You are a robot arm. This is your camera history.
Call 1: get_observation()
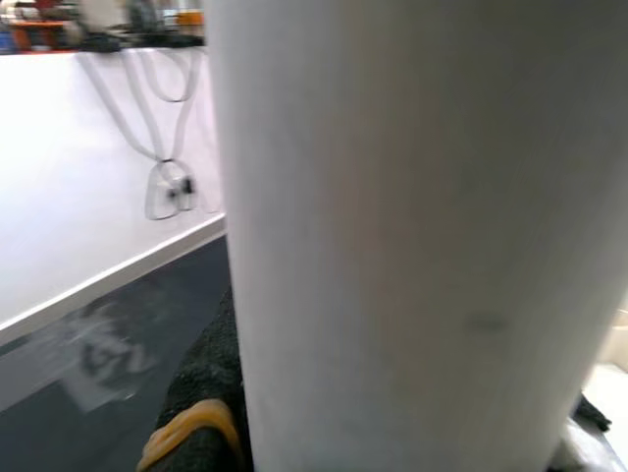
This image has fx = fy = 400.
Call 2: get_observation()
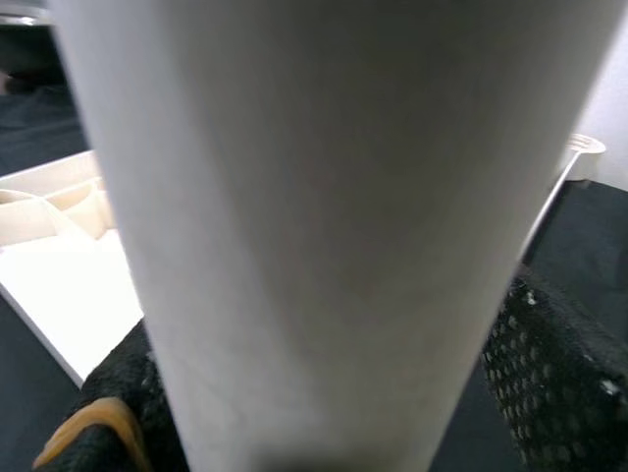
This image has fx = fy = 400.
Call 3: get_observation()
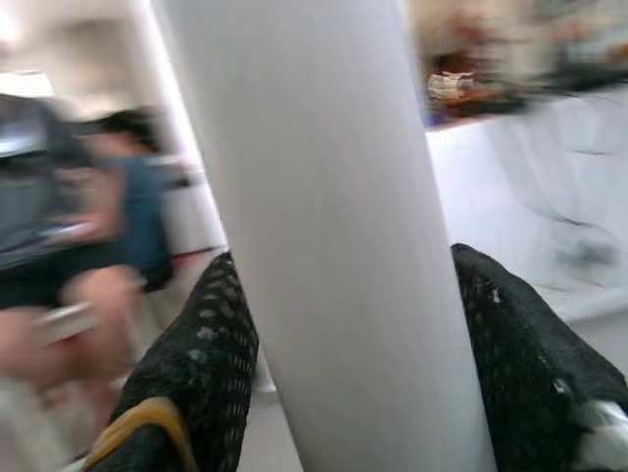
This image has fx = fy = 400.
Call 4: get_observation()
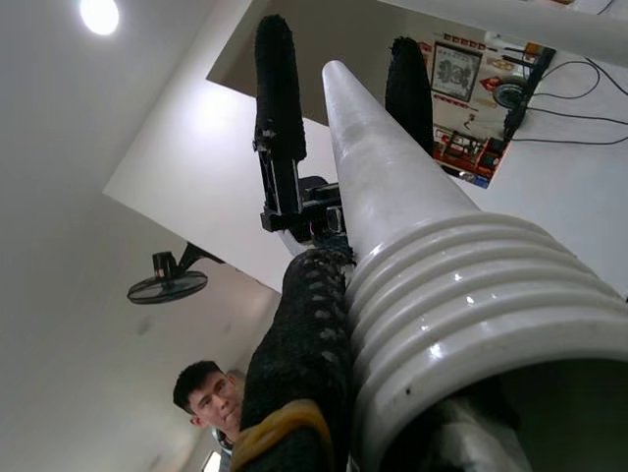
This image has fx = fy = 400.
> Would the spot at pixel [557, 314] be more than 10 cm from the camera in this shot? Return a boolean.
false
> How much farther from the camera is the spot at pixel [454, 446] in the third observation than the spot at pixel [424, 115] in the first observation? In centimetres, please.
2.3 cm
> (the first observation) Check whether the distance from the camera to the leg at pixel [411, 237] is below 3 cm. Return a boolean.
false
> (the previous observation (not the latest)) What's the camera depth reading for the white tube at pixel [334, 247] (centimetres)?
5.6 cm
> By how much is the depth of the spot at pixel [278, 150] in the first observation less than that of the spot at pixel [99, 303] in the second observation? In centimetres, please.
20.5 cm
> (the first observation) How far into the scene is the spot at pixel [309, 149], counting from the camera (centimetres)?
4.3 cm
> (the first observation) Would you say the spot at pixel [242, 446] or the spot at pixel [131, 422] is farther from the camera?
the spot at pixel [131, 422]
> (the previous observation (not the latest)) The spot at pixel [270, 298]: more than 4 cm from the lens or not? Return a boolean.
true
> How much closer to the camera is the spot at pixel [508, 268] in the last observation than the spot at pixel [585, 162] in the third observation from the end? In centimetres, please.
39.1 cm
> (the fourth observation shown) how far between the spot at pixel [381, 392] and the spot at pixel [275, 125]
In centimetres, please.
13.0 cm
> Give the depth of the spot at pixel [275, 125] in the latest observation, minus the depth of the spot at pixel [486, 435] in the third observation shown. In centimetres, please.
10.6 cm
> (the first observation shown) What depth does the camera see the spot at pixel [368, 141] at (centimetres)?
4.1 cm
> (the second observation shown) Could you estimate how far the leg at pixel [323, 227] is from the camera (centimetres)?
4.6 cm
